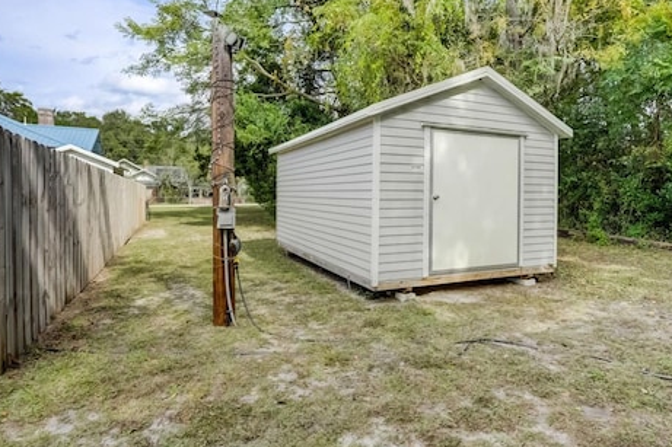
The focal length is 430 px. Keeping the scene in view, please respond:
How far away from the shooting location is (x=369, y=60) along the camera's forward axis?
9637 millimetres

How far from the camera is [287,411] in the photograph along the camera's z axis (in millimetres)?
2413

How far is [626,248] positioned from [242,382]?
25.4ft

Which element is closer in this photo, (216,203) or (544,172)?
(216,203)

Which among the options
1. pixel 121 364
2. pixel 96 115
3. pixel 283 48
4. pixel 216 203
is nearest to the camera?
pixel 121 364

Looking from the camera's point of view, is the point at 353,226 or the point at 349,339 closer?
the point at 349,339

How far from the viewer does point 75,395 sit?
2.69 metres

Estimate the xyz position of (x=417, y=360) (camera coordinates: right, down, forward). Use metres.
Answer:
(0.59, 0.96, 3.05)

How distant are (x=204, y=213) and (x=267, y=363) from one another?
1919 centimetres

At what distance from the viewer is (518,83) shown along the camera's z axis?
26.5ft

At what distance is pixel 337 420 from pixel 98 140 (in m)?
23.2

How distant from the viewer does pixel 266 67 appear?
13877 mm

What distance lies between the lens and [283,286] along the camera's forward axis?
5.64 metres

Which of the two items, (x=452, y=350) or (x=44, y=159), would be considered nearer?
(x=452, y=350)

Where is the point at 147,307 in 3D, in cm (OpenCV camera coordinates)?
(-189, 85, 464)

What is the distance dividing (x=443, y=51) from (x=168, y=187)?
31.6 meters

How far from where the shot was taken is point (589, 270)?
6.00m

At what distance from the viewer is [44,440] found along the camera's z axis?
7.33 ft

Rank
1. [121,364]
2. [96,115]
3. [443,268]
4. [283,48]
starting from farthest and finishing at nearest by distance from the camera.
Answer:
[96,115] > [283,48] > [443,268] > [121,364]

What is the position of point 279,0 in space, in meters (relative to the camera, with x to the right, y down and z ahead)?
(-1.72, -6.93, 13.34)

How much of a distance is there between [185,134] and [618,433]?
16121 mm

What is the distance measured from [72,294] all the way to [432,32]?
7.97 meters

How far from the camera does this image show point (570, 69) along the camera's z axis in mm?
8263
